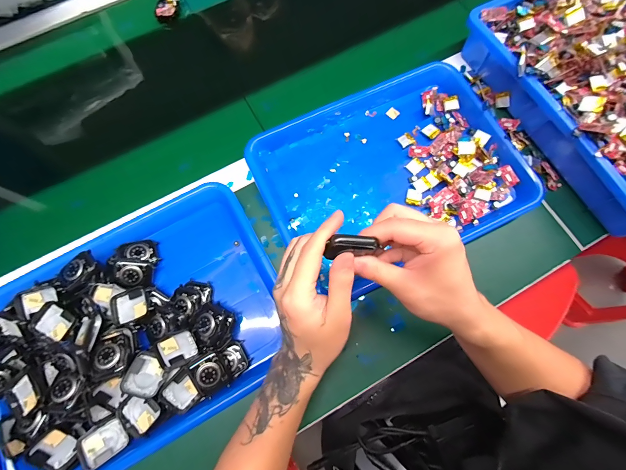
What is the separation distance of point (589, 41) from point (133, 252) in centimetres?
65.2

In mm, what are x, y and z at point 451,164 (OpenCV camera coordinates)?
(189, -96, 395)

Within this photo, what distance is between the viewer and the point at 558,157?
39.0cm

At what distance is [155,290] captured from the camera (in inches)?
13.68

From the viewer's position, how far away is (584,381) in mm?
285

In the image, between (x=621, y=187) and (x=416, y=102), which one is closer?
(x=621, y=187)

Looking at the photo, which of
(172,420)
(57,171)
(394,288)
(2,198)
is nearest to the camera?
(394,288)

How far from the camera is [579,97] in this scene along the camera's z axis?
361mm

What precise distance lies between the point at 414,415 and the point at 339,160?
0.371 meters

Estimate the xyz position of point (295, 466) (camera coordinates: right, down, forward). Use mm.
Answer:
(-52, 672, 842)

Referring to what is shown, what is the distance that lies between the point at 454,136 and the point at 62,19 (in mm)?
667

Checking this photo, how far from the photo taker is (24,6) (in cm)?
49.3

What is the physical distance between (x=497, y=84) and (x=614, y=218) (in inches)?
9.15

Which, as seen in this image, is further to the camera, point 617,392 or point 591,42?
point 591,42

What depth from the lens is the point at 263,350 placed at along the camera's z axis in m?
0.352

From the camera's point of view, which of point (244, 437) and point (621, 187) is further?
point (621, 187)

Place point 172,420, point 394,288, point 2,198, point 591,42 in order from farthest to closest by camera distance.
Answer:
point 2,198, point 591,42, point 172,420, point 394,288

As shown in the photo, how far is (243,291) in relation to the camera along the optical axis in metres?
0.368

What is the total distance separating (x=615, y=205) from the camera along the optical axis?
0.346m

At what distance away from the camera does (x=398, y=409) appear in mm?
414

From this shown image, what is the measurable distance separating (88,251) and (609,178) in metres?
0.625

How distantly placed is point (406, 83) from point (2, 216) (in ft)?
3.119

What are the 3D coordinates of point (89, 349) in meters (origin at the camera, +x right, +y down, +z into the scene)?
(-0.235, 0.120, 0.304)
